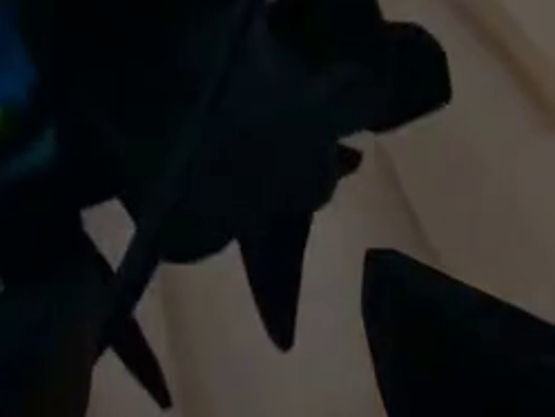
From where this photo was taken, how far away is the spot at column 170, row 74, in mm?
Approximately 173 millimetres.
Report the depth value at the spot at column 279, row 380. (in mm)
Approximately 340 millimetres.
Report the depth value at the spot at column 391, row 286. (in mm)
Approximately 99 millimetres.
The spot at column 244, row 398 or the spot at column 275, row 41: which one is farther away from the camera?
The spot at column 244, row 398.
